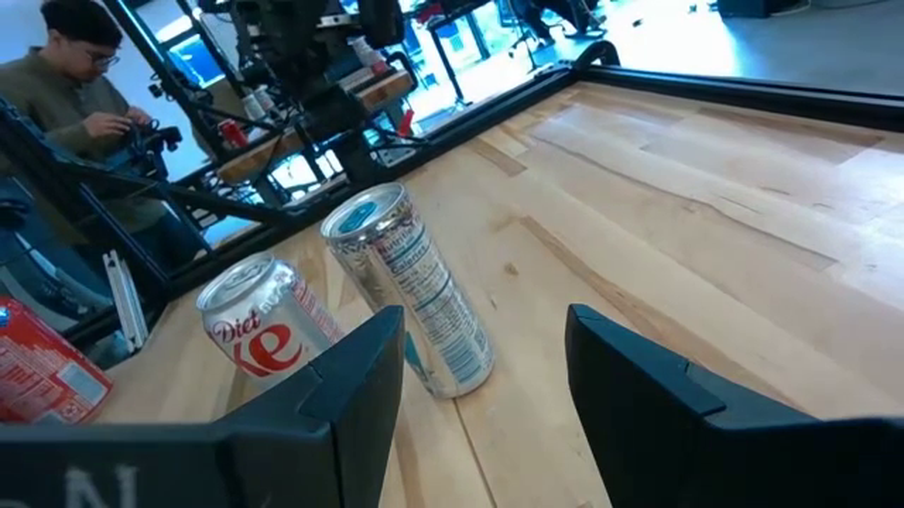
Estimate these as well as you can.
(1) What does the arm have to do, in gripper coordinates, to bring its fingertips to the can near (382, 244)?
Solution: left by 0.048m, down by 0.024m and forward by 0.129m
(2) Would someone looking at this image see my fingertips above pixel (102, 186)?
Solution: nope
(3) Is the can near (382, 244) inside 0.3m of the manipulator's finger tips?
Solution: yep
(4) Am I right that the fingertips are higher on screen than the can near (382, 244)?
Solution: nope
